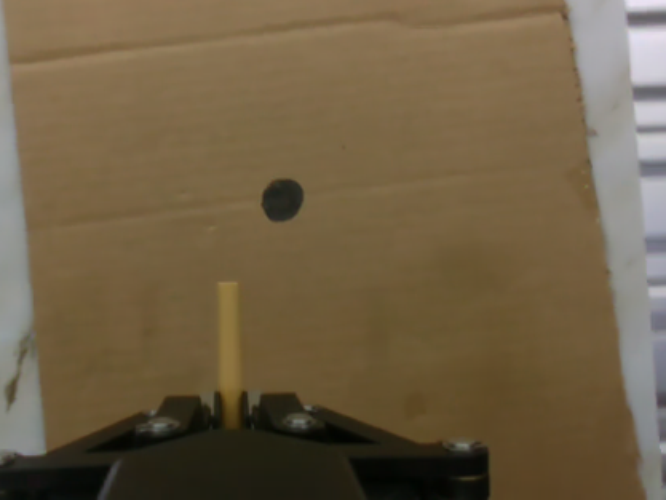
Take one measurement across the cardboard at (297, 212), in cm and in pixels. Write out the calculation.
Actual span ≈ 29.0 cm
Edges: (26, 212), (596, 212)
Span in the image = 596 - 26 = 570 px
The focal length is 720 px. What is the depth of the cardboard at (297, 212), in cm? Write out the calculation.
Depth = focal length · actual span / span in the image = 720 · 29.0 / 570 = 36.6 cm
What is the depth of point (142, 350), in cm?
36.6
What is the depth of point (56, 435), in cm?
36.6
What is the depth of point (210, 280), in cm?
36.7
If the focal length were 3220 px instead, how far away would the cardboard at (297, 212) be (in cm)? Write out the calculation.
Depth = focal length · actual span / span in the image = 3220 · 29.0 / 570 = 163.8 cm
